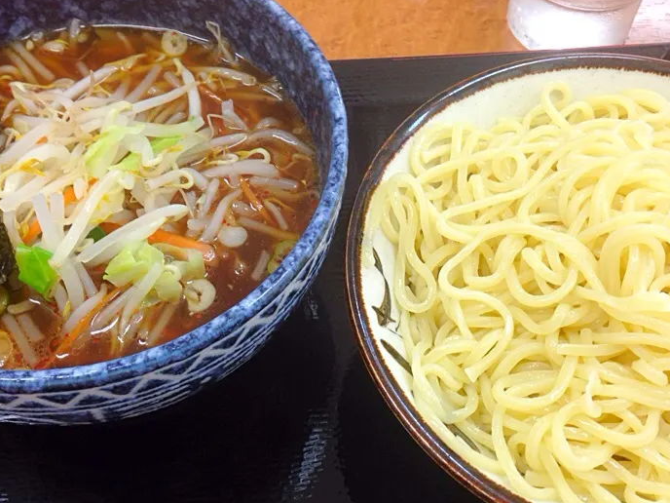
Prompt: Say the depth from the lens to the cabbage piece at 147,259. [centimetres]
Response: 41.9

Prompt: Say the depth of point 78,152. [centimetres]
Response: 44.7

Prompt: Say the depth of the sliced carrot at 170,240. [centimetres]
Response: 43.7

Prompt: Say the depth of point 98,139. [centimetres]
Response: 44.4

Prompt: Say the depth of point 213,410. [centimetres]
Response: 44.8

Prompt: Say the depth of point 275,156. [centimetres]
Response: 46.4

